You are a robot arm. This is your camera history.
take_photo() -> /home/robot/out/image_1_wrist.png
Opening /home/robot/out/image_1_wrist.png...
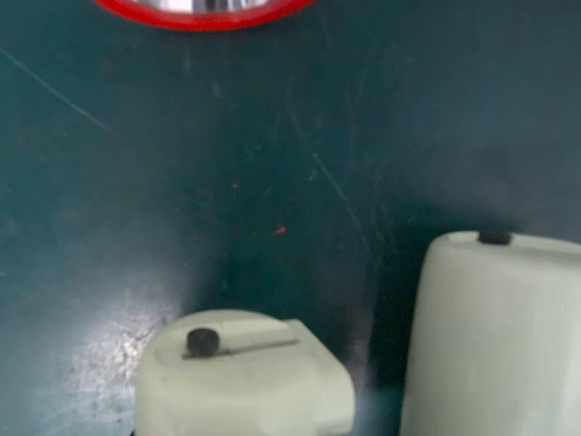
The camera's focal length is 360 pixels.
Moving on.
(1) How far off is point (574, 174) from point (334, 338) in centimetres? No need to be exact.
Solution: 7 cm.
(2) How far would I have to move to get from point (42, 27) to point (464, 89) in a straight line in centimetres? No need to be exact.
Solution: 10 cm.
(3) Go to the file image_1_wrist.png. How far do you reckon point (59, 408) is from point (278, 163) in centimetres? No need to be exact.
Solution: 10 cm.
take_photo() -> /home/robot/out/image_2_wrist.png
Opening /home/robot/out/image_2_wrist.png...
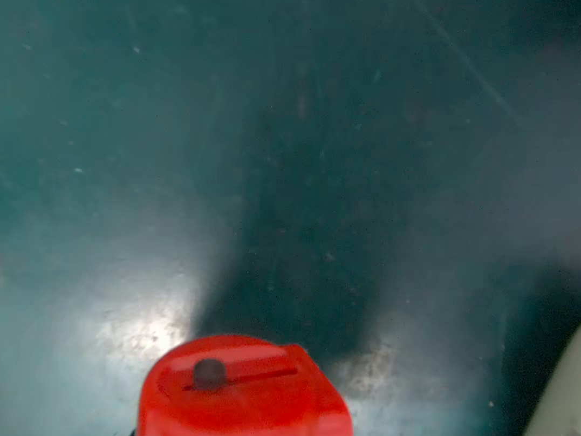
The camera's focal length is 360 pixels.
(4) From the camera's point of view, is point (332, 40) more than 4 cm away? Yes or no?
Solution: Yes.
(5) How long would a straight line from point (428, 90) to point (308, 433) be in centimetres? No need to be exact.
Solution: 8 cm.
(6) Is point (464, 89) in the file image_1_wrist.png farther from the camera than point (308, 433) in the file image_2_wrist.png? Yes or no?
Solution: Yes.
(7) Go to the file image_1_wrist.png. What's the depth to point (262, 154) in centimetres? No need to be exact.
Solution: 10 cm.
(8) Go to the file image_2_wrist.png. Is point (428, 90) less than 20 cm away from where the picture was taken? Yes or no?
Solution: Yes.
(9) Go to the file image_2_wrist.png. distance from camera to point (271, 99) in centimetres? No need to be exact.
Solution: 9 cm.
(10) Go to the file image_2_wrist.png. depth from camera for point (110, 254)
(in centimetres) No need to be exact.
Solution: 10 cm.
